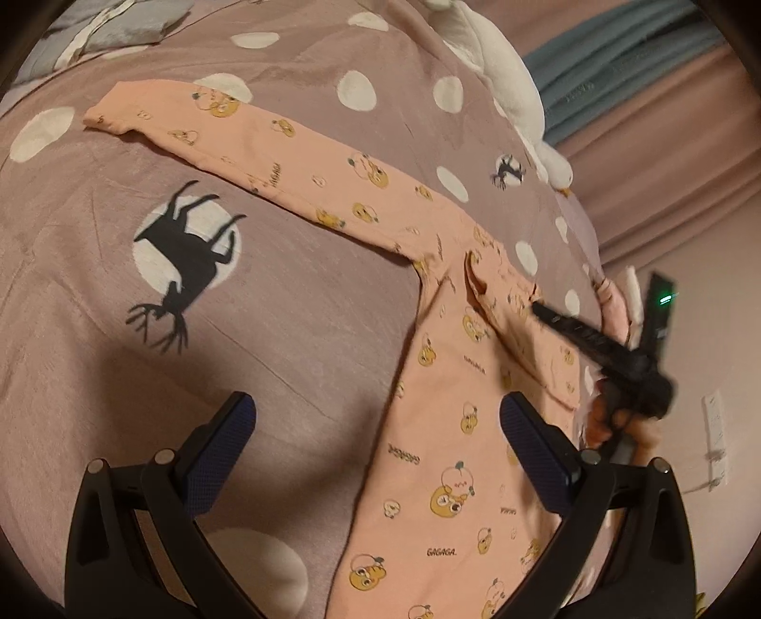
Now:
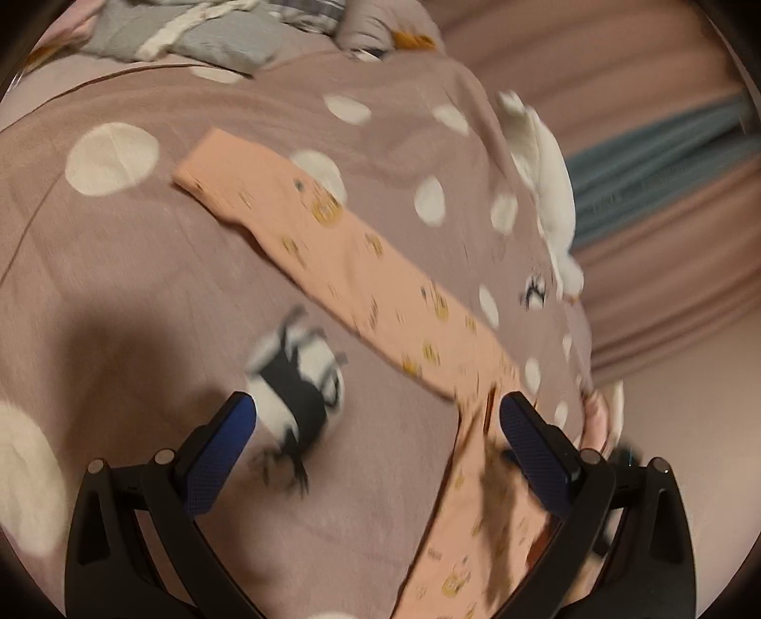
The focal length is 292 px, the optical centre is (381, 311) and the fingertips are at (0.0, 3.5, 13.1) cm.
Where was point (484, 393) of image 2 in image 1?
[456, 260]
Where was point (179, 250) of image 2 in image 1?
[86, 166]
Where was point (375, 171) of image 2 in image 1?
[282, 73]
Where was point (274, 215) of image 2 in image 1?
[169, 121]
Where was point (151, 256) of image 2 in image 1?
[65, 177]
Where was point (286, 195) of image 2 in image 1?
[183, 106]
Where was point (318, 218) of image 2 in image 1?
[215, 114]
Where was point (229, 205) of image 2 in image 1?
[125, 122]
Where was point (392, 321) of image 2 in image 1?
[304, 183]
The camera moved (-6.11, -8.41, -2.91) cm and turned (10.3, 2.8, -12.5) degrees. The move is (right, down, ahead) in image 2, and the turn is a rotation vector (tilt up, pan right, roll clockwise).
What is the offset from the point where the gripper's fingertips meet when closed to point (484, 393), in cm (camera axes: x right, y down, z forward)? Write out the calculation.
Match in image 1: (456, 260)
Lens distortion: too large to triangulate
Depth ≈ 32.1 cm
Right of the camera ≈ 12.3 cm
Down from the camera ≈ 9.8 cm
From the fingertips = (right, down, depth) - fingertips = (12.3, 9.8, 32.1) - (0.0, 3.5, 13.1) = (12.3, 6.3, 19.0) cm
Is that point where the fingertips would close? no
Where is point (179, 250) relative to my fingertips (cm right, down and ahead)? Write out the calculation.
Match in image 1: (86, 166)
Lens distortion: too large to triangulate
Depth ≈ 13.5 cm
Right of the camera ≈ -11.6 cm
Down from the camera ≈ -3.5 cm
From the fingertips = (right, down, depth) - fingertips = (-11.6, -3.5, 13.5) - (0.0, 3.5, 13.1) = (-11.6, -7.0, 0.4) cm
Is that point where the fingertips would close? no
